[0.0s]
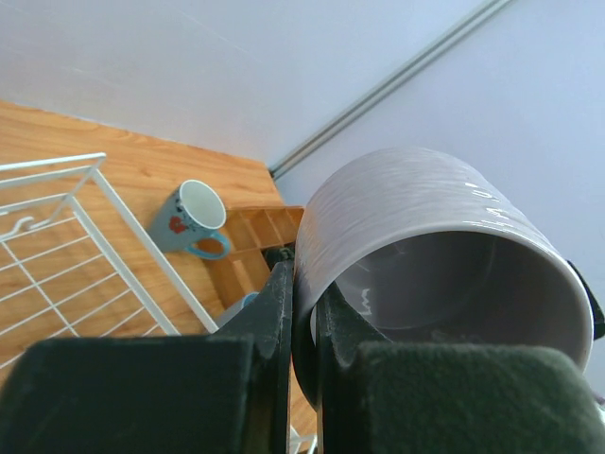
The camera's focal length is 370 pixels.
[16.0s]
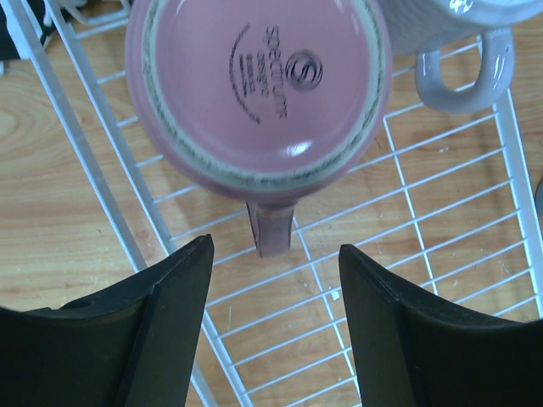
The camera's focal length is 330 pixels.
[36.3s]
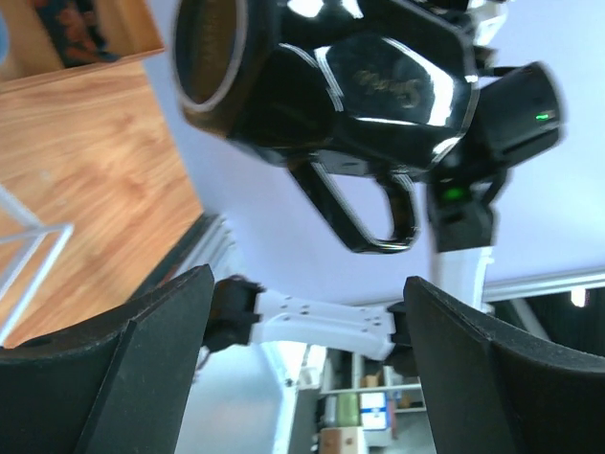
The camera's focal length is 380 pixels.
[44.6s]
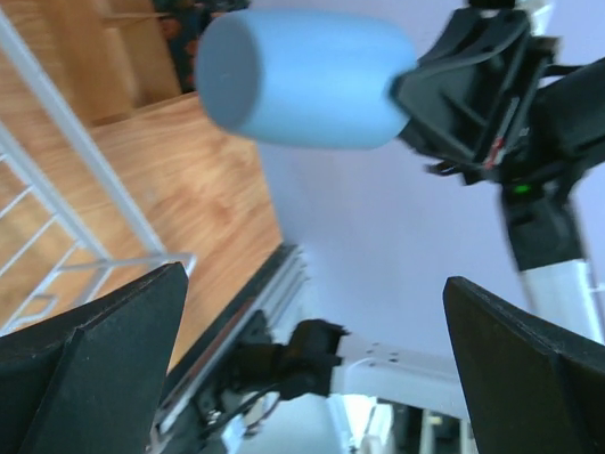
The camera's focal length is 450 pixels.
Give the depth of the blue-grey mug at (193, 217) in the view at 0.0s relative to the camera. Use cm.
54.5
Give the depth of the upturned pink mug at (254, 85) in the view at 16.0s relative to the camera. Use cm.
10.2
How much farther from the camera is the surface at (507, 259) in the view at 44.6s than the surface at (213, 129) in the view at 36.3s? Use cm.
64.7
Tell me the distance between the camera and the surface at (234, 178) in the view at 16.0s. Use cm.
10.3
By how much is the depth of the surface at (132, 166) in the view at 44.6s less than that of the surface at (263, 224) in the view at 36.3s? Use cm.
35.6
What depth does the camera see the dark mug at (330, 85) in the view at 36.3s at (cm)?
11.9
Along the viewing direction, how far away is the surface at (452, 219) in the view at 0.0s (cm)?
10.0
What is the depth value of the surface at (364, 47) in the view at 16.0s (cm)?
10.4
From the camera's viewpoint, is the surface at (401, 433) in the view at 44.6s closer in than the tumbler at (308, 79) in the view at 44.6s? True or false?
False
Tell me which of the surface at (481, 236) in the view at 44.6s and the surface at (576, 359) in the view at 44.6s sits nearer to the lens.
surface at (576, 359) in the view at 44.6s
